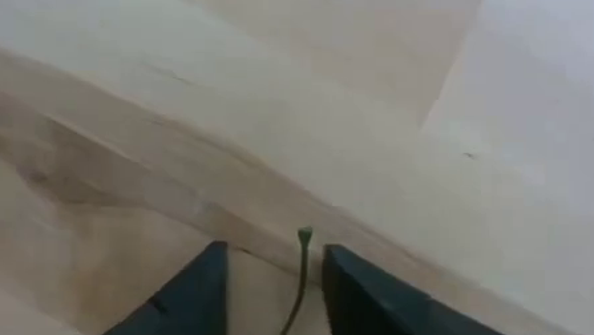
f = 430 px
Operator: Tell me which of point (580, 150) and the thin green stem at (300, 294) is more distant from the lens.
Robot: point (580, 150)
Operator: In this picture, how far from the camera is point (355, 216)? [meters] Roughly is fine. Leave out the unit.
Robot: 0.12
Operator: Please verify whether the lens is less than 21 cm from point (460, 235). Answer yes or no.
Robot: yes
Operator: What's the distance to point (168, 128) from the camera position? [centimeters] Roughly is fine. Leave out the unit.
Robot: 11
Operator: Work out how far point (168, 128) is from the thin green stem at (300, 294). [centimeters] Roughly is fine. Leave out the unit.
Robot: 6
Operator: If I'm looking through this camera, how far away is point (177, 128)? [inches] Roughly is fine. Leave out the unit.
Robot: 4
